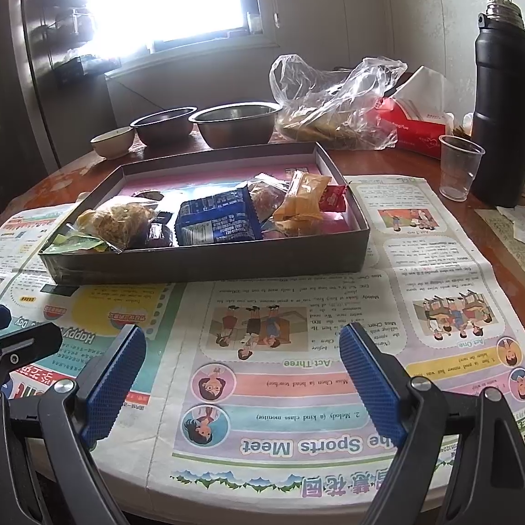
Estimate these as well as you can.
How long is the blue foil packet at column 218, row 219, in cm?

6.7 centimeters.

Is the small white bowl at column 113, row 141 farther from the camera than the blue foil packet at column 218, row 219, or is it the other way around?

The small white bowl.

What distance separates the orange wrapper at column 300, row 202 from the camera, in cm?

20.7 centimeters.

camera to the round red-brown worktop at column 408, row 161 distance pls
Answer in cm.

39.2 centimeters.

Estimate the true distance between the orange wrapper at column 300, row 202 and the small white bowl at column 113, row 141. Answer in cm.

52.6 centimeters.

